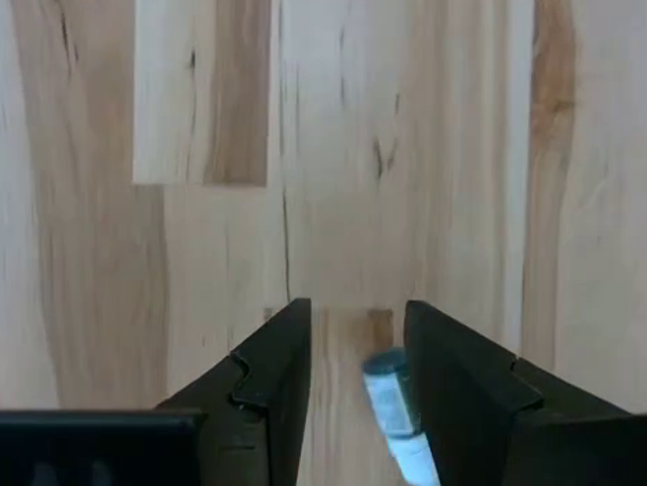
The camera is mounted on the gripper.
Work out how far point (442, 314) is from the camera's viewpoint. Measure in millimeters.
Roughly 95 mm.
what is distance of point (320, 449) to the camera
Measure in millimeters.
Roughly 153 mm.
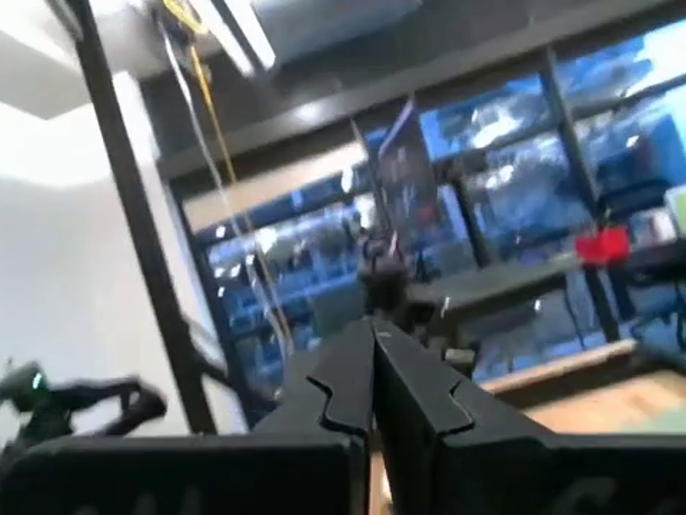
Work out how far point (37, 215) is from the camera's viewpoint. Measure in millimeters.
Roughly 2408 mm.
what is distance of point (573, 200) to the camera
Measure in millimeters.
Roughly 3221 mm.
